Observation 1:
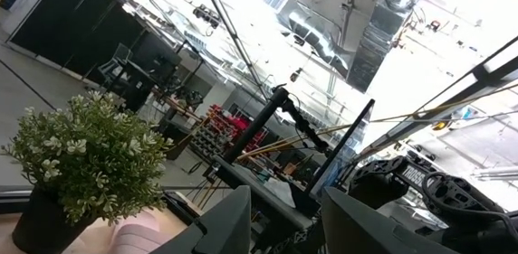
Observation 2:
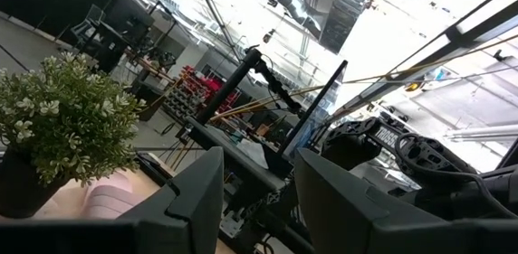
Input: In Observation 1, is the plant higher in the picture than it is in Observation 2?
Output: no
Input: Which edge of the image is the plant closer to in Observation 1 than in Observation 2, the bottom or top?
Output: bottom
